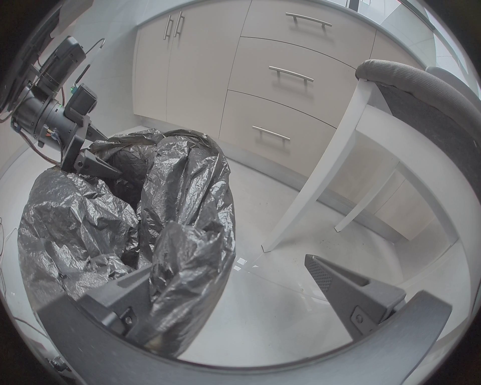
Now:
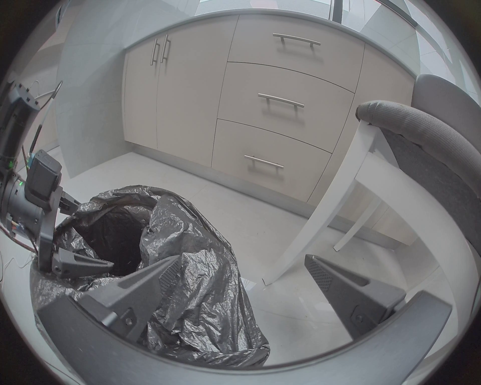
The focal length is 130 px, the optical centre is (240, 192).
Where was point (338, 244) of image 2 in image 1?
[339, 224]
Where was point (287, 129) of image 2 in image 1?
[296, 102]
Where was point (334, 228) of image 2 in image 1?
[336, 210]
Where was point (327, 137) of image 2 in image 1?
[335, 113]
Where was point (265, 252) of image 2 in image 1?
[266, 221]
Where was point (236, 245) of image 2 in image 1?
[238, 211]
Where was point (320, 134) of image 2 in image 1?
[328, 110]
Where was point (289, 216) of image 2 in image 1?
[292, 193]
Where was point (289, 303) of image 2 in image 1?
[286, 273]
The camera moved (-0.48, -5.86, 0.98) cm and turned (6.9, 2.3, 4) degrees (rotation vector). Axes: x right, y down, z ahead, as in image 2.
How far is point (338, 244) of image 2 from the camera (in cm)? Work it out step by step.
Match in image 1: (339, 224)
Lens distortion: too large to triangulate
Depth ≈ 44.9 cm
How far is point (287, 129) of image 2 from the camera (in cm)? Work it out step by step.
Match in image 1: (296, 102)
Lens distortion: too large to triangulate
Depth ≈ 40.7 cm
